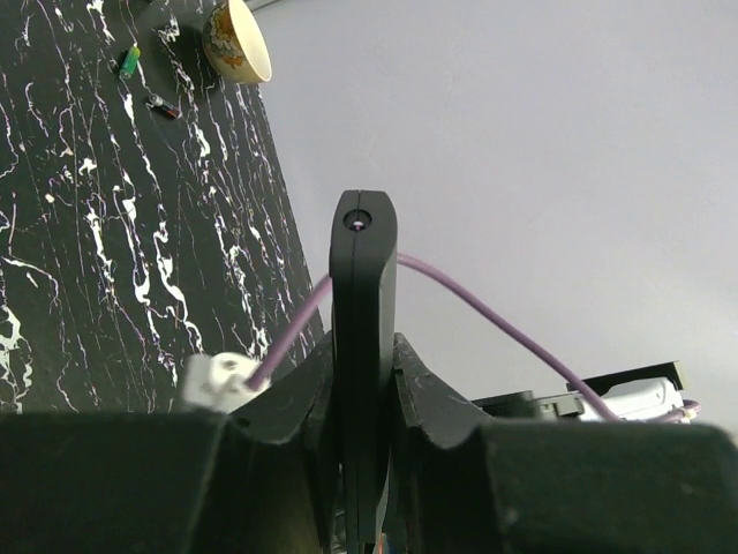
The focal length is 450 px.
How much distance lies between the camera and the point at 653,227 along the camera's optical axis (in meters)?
0.764

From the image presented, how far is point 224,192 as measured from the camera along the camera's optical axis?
574 mm

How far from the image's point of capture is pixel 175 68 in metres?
0.528

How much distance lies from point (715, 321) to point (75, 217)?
36.46 inches

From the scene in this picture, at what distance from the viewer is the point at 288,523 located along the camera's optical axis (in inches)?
2.43

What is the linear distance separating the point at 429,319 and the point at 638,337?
0.368 m

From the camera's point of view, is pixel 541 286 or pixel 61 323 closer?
pixel 61 323

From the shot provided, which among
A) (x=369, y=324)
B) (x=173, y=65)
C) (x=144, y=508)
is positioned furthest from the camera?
(x=173, y=65)

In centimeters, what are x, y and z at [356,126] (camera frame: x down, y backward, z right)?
(-28.9, -83.7, -2.6)

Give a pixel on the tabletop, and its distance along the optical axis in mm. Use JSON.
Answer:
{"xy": [68, 231], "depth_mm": 324}

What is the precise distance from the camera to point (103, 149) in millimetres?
380

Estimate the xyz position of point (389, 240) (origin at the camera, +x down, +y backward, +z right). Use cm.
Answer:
(-0.8, -8.9, 0.4)

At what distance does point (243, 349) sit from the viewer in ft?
1.731

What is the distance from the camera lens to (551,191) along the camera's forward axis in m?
0.788

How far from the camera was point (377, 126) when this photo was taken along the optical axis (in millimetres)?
830

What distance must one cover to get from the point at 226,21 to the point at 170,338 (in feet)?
1.392

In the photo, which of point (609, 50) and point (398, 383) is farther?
point (609, 50)

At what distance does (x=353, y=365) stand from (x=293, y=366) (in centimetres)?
57.7
